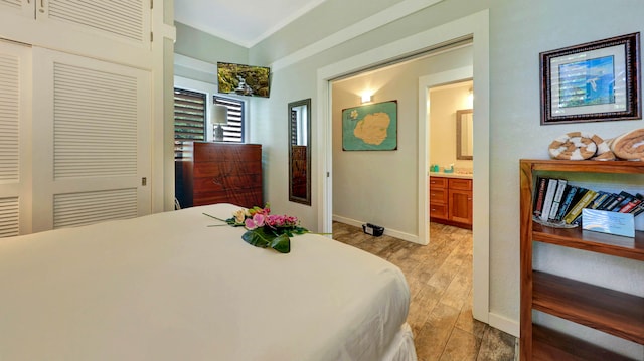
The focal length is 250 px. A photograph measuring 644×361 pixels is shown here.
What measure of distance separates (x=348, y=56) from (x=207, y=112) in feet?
6.66

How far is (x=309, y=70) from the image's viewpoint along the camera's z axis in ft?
9.54

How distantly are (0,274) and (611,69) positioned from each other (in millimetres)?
2730

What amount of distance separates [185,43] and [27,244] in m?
2.83

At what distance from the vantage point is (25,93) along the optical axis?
1664 mm

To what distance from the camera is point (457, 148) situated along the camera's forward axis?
4.38 metres

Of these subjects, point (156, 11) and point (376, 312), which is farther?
point (156, 11)

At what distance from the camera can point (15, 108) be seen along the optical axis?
1.65 meters

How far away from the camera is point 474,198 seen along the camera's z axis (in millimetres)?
1710

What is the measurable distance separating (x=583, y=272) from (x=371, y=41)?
224 cm

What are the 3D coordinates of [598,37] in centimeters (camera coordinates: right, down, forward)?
(144, -74, 127)

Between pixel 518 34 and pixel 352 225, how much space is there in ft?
10.3

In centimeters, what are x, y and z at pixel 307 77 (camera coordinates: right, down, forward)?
(-17, -123, 293)

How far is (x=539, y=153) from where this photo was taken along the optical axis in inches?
56.7

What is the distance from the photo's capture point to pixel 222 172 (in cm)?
296

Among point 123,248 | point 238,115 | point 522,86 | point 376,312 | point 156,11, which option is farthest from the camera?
point 238,115

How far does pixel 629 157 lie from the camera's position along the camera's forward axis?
3.56ft

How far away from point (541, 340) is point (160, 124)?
3.15 m

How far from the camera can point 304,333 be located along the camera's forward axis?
565 millimetres

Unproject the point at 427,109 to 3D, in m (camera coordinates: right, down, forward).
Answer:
(1.35, -0.92, 3.15)

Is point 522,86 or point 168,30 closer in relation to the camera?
point 522,86

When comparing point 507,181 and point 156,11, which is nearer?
point 507,181

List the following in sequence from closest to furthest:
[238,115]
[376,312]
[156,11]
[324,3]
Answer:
1. [376,312]
2. [156,11]
3. [324,3]
4. [238,115]
